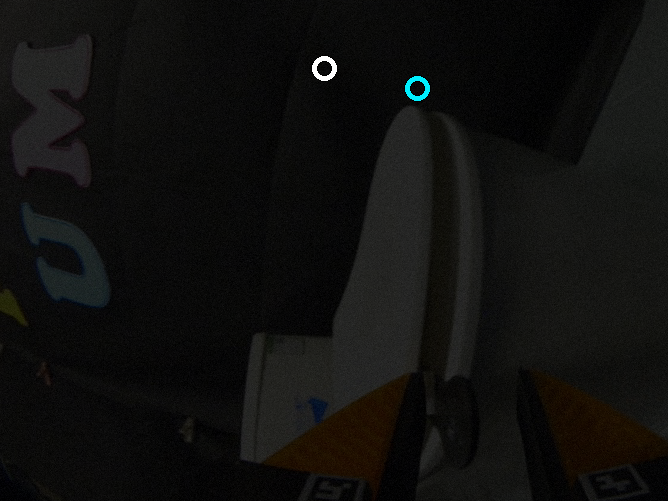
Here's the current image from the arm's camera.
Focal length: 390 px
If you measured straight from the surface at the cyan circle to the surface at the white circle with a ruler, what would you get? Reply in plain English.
Somewhere around 0.171 metres.
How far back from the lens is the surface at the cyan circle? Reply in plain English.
Depth: 0.621 metres.
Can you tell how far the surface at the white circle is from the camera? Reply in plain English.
It's roughly 0.614 metres from the lens.
